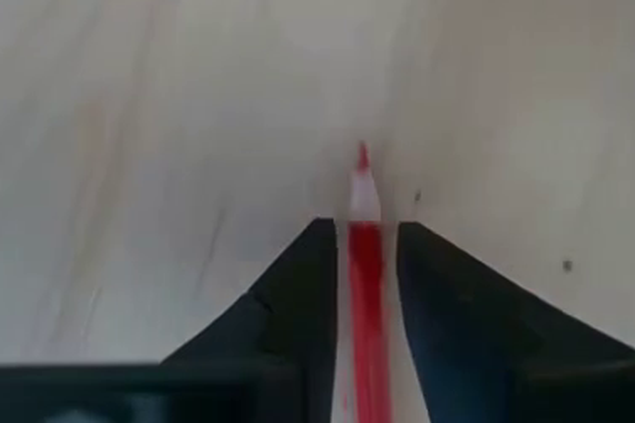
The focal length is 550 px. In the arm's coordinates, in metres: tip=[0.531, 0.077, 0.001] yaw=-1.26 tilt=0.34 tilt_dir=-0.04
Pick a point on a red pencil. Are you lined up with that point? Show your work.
Red pencil: at (366, 250)
Where the gripper would land: (369, 252)
Error right in the image ≈ -0.001 m
Error up in the image ≈ 0.000 m
Image right, in the arm's axes = (cos(yaw), sin(yaw)) = (cos(-1.26), sin(-1.26)) = (0.306, -0.952)
Image up, in the arm's axes = (-sin(yaw), cos(yaw)) = (0.952, 0.306)
Move = error right × image right + error up × image up = -0.001 × (0.306, -0.952) + 0.000 × (0.952, 0.306) = (0.000, 0.001) m
New position = tip + move = (0.531, 0.077) + (0.000, 0.001) = (0.531, 0.078) m
Length of the move = √(0.000² + 0.001²) = 0.001 m
Lined up (within 0.02 m)? 0.001 < 0.02, so yes
